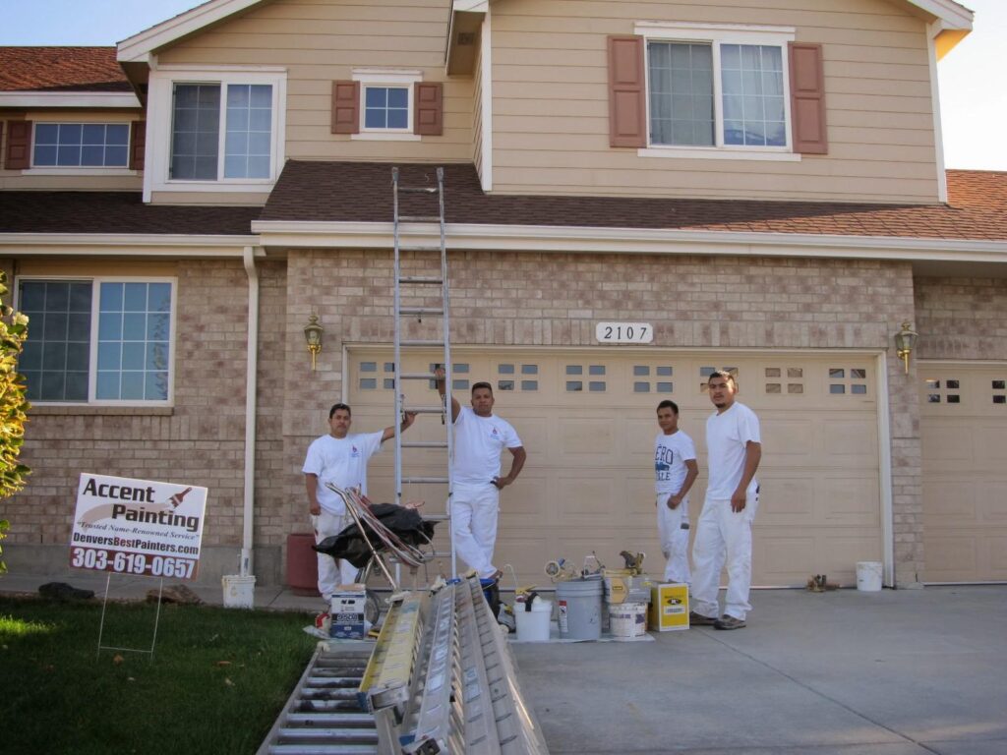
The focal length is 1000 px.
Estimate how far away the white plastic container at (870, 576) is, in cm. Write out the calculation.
Edges: (869, 561), (869, 592)
Real size ≈ 31.2 cm
Apparent size = 592 − 561 = 31 px
Distance from the camera = focal length × real size ÷ apparent size = 1000 × 31.2 ÷ 31 = 1006.5 cm
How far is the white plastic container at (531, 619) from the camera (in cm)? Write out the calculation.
Edges: (536, 596), (536, 642)
Real size ≈ 32.8 cm
Apparent size = 642 − 596 = 46 px
Distance from the camera = focal length × real size ÷ apparent size = 1000 × 32.8 ÷ 46 = 713.0 cm
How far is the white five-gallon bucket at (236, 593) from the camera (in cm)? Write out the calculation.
Edges: (238, 574), (238, 608)
Real size ≈ 27.7 cm
Apparent size = 608 − 574 = 34 px
Distance from the camera = focal length × real size ÷ apparent size = 1000 × 27.7 ÷ 34 = 814.7 cm
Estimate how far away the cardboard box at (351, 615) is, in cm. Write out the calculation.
Edges: (349, 585), (349, 639)
Real size ≈ 36.4 cm
Apparent size = 639 − 585 = 54 px
Distance from the camera = focal length × real size ÷ apparent size = 1000 × 36.4 ÷ 54 = 674.1 cm
